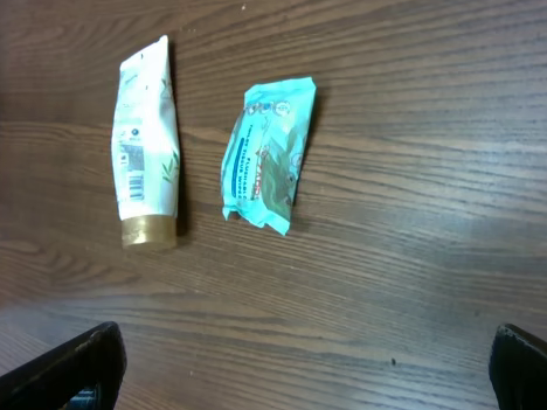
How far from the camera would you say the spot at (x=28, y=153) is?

53.7 cm from the camera.

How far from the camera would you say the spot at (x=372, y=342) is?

29.3 cm from the camera.

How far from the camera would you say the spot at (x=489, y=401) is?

25.0 cm from the camera.

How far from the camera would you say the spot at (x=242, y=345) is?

35.6 cm from the camera.

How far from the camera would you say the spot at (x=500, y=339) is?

8.6 cm from the camera.

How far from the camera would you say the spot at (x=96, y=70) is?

46.7 cm from the camera.

